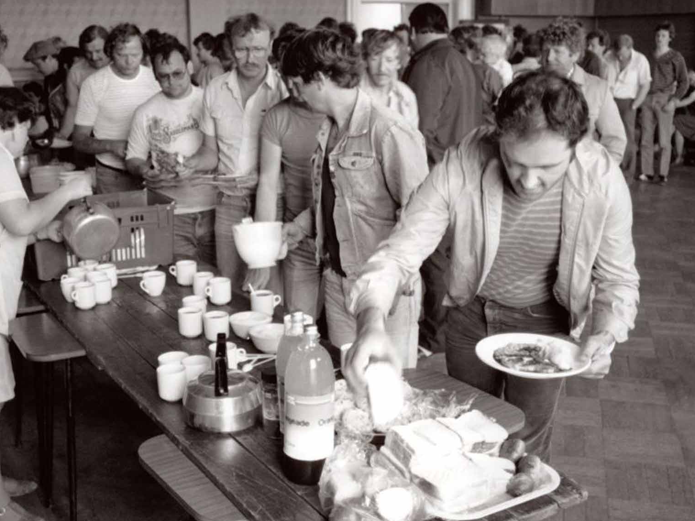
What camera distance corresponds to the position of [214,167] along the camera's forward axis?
3866 mm

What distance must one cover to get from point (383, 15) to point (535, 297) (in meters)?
9.35

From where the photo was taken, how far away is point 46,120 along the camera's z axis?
6581mm

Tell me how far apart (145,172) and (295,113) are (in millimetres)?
975

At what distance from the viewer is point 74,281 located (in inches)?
111

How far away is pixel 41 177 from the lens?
4.13 metres

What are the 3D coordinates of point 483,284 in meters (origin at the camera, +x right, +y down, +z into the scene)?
(0.37, 0.07, 2.34)

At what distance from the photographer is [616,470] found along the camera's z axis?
10.5 feet

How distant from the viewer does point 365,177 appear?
9.10ft

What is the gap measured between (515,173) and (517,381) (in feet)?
1.89

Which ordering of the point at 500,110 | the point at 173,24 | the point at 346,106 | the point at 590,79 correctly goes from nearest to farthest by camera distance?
the point at 500,110 < the point at 346,106 < the point at 590,79 < the point at 173,24

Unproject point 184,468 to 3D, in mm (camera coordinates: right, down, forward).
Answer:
(-426, 541, 2237)

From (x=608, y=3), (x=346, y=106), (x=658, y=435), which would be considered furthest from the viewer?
(x=608, y=3)

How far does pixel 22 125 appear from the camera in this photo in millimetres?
2766

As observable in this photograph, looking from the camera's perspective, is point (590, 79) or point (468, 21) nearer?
point (590, 79)

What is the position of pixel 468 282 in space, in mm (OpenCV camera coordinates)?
(330, 61, 2326)

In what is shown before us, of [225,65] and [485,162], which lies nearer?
[485,162]

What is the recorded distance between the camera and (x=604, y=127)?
4.02m

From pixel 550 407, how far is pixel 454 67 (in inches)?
113

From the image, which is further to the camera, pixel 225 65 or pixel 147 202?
pixel 225 65

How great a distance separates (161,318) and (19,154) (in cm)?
90

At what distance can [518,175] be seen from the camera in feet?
6.66

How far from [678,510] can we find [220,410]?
5.99ft
